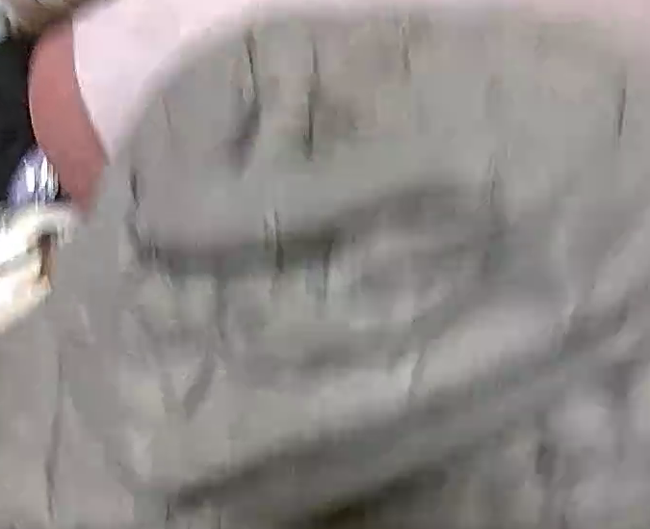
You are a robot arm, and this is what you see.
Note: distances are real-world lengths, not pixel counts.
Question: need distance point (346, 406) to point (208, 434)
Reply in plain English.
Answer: The Euclidean distance from point (346, 406) to point (208, 434) measures 4.3cm.

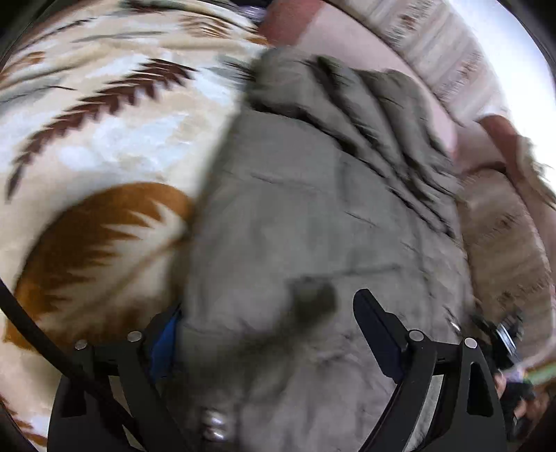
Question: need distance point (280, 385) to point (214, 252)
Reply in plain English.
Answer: The Euclidean distance from point (280, 385) to point (214, 252) measures 7.7cm.

